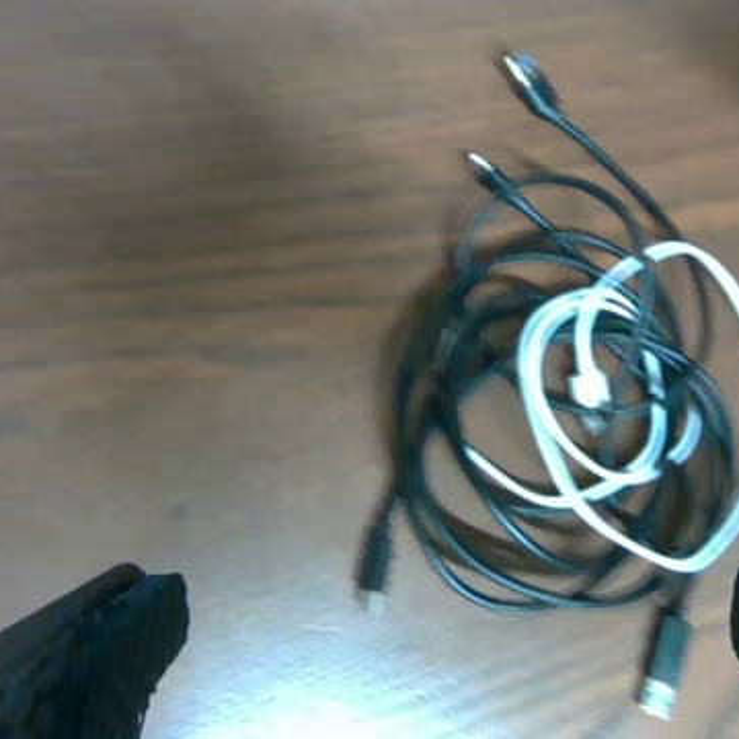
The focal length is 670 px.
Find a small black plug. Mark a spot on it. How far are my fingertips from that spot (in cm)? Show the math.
Where the fingertips would meet: pixel (456, 607), depth ≈ 9.5 cm
Small black plug: pixel (378, 553), depth ≈ 25.5 cm
Ahead = object depth - fingertip depth = 25.5 - 9.5 = 16.0 cm
Right of the fingertips ≈ -3.1 cm
Down from the fingertips ≈ 3.6 cm
Total distance = √(ahead² + right² + down²) = √(16.0² + (-3.1)² + 3.6²) = 16.7 cm
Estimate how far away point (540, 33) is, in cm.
32.4
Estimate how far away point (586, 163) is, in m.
0.319
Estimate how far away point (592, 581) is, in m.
0.281
